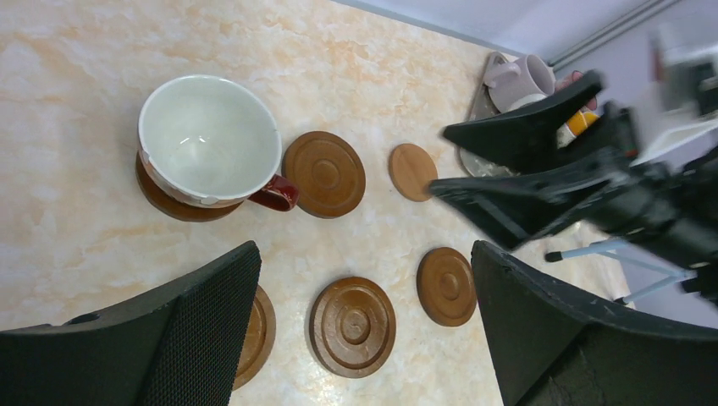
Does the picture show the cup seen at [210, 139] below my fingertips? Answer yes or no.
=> No.
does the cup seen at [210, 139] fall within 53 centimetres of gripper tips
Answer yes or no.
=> Yes.
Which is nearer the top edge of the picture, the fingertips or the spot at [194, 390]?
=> The fingertips.
